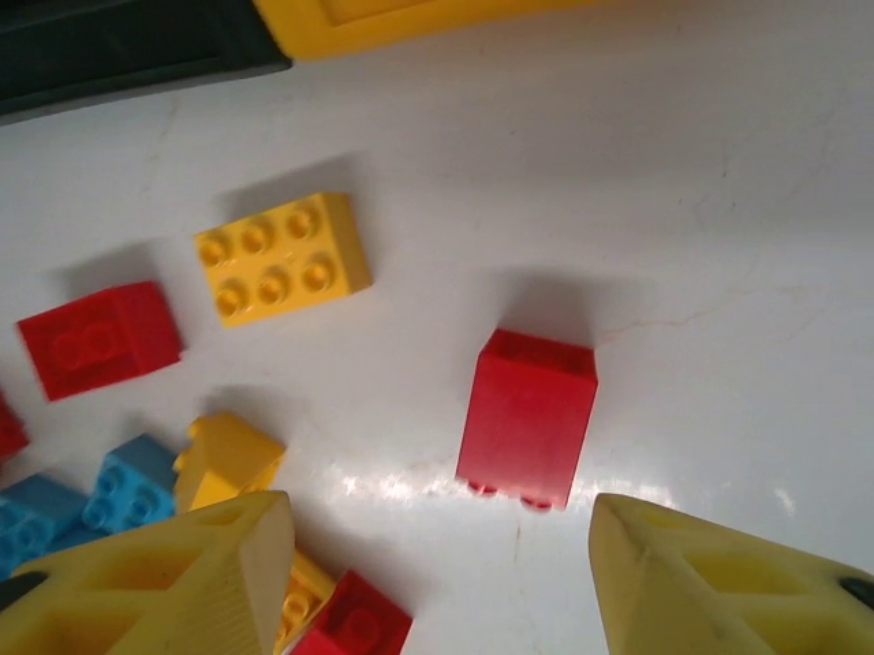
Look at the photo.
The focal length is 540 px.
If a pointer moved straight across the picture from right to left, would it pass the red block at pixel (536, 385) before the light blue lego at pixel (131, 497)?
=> yes
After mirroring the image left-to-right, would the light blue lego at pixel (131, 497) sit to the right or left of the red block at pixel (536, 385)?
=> right
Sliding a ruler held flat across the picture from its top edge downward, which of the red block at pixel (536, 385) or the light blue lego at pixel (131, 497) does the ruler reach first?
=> the red block
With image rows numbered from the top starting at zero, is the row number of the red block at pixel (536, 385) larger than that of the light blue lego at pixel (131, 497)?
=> no
